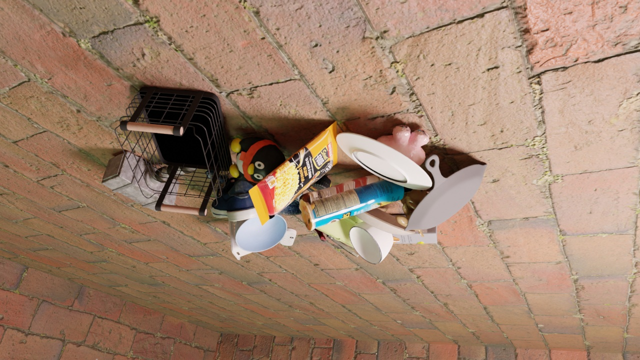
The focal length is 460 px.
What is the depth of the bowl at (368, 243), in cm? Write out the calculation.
Endpoints: (349, 231), (390, 249)
True size: about 11.7 cm
Size in pixels = sqrt((390 - 349)^2 + (249 - 231)^2) = 45 px
Distance = focal length * true size / size in pixels = 460 * 11.7 / 45 = 119.6 cm
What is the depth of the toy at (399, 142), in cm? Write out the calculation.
Endpoints: (379, 137), (422, 162)
True size: about 9.8 cm
Size in pixels = sqrt((422 - 379)^2 + (162 - 137)^2) = 50 px
Distance = focal length * true size / size in pixels = 460 * 9.8 / 50 = 90.2 cm
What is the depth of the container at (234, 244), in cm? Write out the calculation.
Endpoints: (234, 221), (240, 259)
True size: about 11.7 cm
Size in pixels = sqrt((240 - 234)^2 + (259 - 221)^2) = 38 px
Distance = focal length * true size / size in pixels = 460 * 11.7 / 38 = 141.6 cm
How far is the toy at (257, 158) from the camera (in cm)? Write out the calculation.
Endpoints: (231, 155), (284, 155)
True size: about 11.1 cm
Size in pixels = 284 - 231 = 53 px
Distance = focal length * true size / size in pixels = 460 * 11.1 / 53 = 96.3 cm
